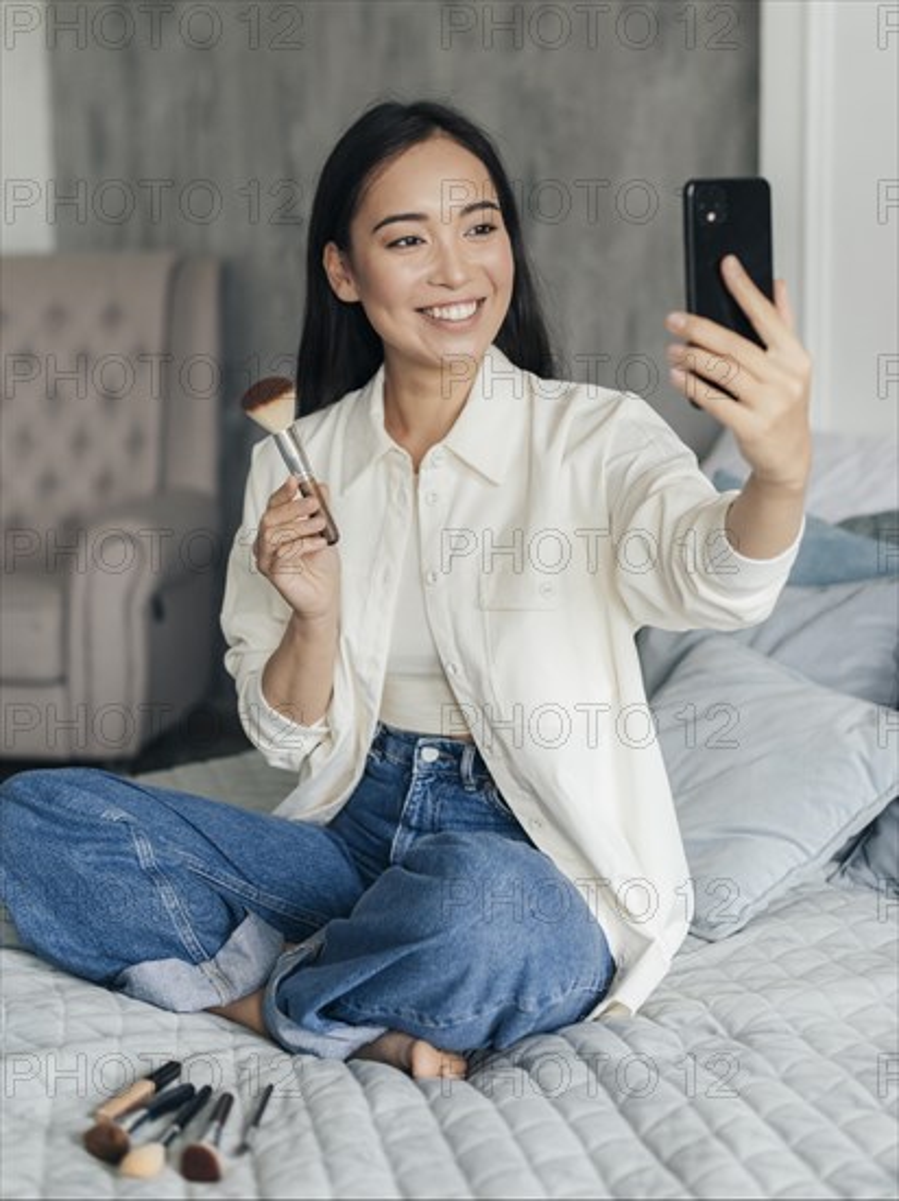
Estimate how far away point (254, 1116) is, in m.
1.529
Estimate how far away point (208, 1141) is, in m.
1.433
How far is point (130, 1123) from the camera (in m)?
1.480
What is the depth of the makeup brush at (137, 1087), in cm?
157.8
